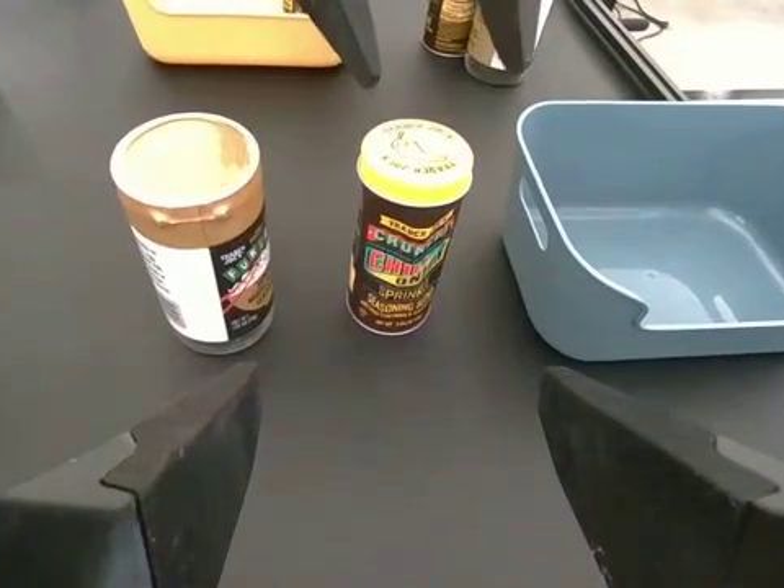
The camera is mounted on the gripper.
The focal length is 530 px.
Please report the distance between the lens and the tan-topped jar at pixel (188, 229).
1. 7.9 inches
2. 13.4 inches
1.
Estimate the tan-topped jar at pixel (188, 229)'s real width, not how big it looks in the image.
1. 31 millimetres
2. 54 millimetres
2.
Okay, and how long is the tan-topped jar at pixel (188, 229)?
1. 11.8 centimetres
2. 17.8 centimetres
1.
